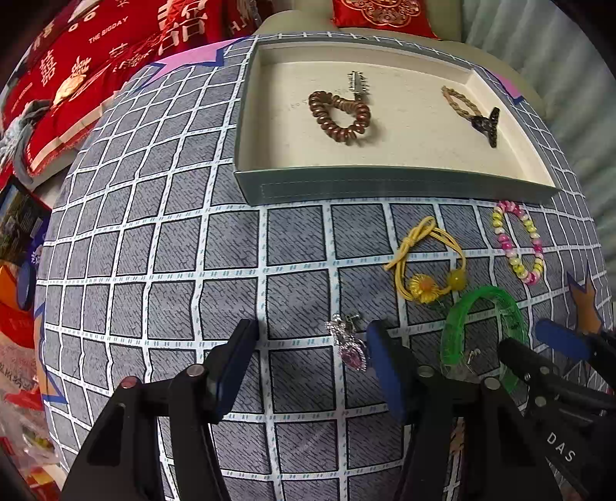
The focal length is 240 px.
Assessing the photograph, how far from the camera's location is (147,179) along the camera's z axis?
0.153 metres

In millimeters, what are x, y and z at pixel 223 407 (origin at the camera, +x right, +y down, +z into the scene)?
(-29, 48, 65)

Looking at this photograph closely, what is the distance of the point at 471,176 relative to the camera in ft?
0.395

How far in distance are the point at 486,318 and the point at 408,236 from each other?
0.080 metres

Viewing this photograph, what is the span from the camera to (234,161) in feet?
0.369

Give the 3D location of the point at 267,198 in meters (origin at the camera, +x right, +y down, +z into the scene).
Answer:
(-0.026, -0.039, 0.137)

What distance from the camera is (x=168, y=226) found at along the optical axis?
0.462 feet

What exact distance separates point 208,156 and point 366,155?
11.8 centimetres

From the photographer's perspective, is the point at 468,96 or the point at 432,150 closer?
the point at 432,150

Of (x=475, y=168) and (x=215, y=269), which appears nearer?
(x=215, y=269)

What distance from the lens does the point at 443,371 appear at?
0.113 meters

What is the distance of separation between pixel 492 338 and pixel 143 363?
22.8cm

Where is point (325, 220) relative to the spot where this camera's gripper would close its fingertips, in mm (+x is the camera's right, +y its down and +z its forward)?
(9, -61, 11)

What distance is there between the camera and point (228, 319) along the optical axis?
12.3cm

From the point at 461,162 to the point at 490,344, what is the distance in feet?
0.473

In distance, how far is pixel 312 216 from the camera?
142 millimetres

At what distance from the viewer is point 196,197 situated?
0.480 ft

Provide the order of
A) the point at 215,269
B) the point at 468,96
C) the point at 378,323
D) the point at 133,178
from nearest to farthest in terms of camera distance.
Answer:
the point at 378,323, the point at 215,269, the point at 133,178, the point at 468,96

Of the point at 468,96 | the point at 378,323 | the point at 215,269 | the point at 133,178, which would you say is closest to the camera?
the point at 378,323

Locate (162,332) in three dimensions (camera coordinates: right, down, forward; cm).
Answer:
(-9.0, 4.2, 11.9)

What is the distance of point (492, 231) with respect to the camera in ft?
0.467

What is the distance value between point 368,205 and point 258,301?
8.9cm

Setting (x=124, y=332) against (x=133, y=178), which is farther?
(x=133, y=178)

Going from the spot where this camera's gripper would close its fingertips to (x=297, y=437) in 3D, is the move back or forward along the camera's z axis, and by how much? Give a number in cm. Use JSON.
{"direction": "back", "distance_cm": 2.5}

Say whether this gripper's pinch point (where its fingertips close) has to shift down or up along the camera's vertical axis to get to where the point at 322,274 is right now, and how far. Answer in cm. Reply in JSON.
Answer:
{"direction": "up", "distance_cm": 2.9}

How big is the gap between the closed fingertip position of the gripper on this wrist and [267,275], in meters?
0.037

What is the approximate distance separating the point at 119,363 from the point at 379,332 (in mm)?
165
